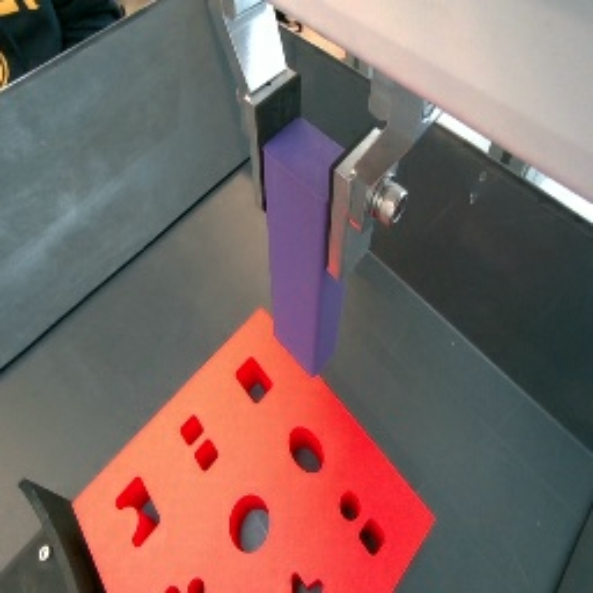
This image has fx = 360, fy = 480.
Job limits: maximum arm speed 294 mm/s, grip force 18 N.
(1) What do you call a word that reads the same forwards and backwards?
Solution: A palindrome
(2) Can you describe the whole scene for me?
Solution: Your metal gripper is holding a long purple block upright between its two fingers. Below it, a flat red board with holes of various shapes lies on a dark grey surface with walls around it. A black bracket-like piece is at the lower left, and part of someone's dark clothing shows at the top left corner.
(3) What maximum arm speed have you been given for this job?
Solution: 294 mm/s
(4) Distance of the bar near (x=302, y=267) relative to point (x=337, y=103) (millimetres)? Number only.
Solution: 319
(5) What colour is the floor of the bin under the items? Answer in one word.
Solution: Grey
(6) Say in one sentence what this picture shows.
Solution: A gripper holds a purple rectangular block upright over a red board with cut-out holes, inside a dark grey bin.
